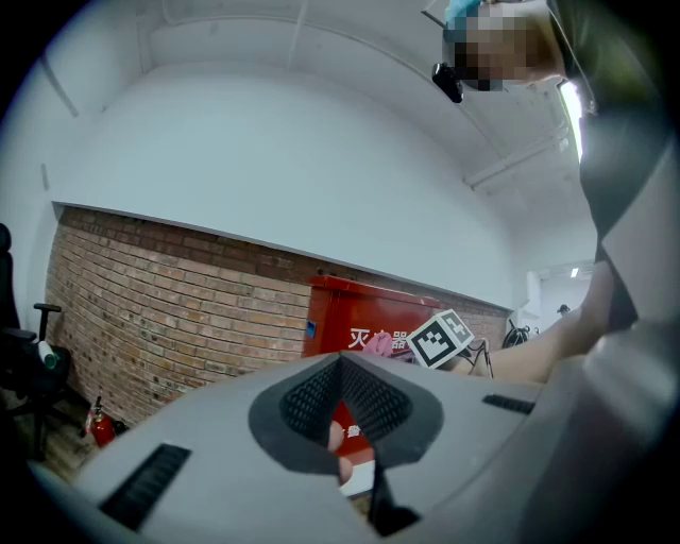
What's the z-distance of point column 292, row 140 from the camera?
roughly 29.5 inches
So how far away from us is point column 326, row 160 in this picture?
roughly 32.1 inches
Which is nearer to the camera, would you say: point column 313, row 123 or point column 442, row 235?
point column 313, row 123
